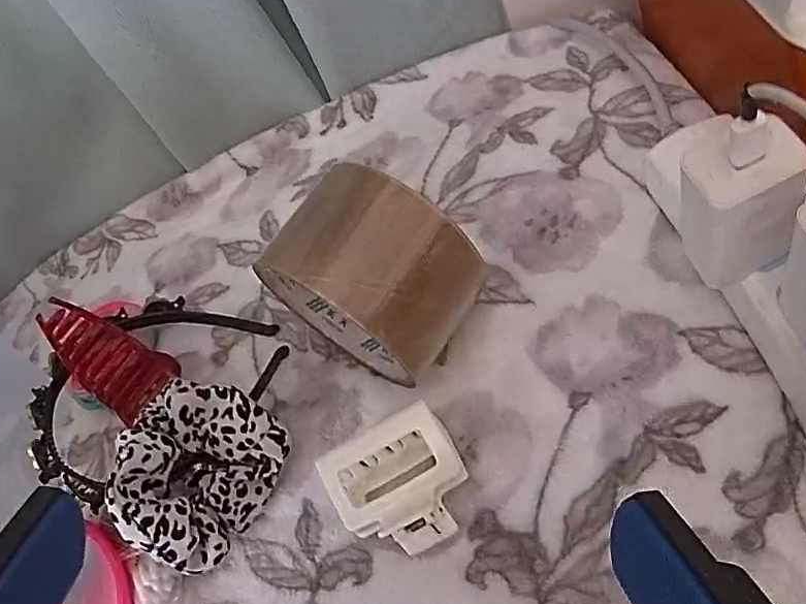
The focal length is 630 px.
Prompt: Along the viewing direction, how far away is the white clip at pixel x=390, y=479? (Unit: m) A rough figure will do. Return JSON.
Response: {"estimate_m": 0.23}

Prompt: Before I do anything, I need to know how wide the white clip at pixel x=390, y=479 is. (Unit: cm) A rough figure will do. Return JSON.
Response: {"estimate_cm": 5}

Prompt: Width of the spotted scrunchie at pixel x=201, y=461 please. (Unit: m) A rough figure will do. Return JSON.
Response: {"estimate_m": 0.07}

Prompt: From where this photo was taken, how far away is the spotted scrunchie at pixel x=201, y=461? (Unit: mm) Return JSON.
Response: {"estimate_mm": 263}

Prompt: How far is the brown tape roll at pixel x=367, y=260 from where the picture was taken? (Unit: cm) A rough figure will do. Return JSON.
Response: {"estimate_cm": 23}

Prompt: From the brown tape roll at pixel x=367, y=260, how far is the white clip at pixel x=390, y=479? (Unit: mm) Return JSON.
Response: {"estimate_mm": 83}

